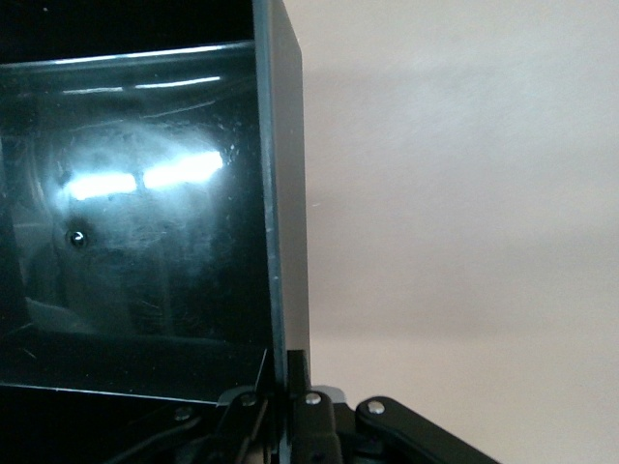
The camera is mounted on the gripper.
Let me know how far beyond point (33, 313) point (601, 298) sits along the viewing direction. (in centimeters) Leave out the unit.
10.6
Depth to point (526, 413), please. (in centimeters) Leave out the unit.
41.1
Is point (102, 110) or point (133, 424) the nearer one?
point (133, 424)
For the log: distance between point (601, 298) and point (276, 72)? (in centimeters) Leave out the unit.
41.7
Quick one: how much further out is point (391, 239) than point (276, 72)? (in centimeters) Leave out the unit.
25.7
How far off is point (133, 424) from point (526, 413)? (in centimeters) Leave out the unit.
44.5
